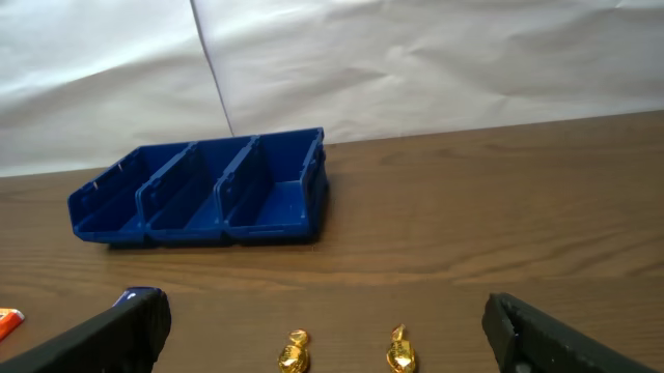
Estimate the straight-line distance from the gripper tips to the blue three-compartment tray at pixel (236,188). Give it in inches. Leave out the unit.
12.7
